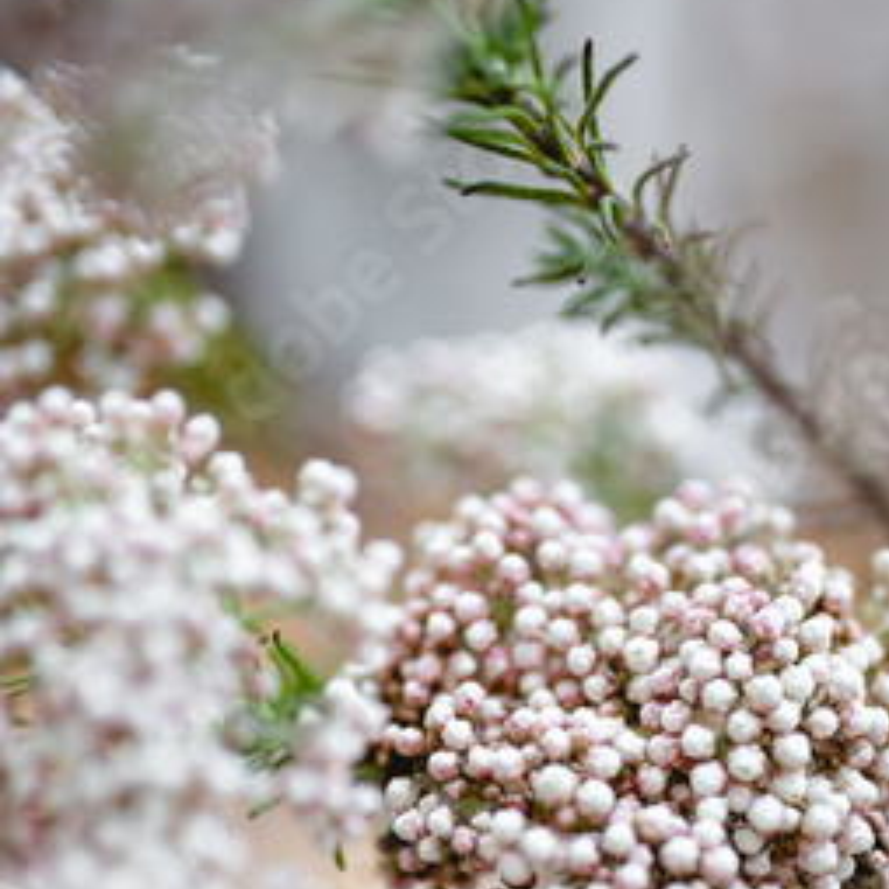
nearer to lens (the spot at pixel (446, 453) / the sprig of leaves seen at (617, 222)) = sprig of leaves seen at (617, 222)
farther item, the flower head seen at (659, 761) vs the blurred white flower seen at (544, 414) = blurred white flower
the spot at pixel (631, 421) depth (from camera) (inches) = 12.2
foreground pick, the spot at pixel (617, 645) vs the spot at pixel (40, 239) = spot at pixel (617, 645)
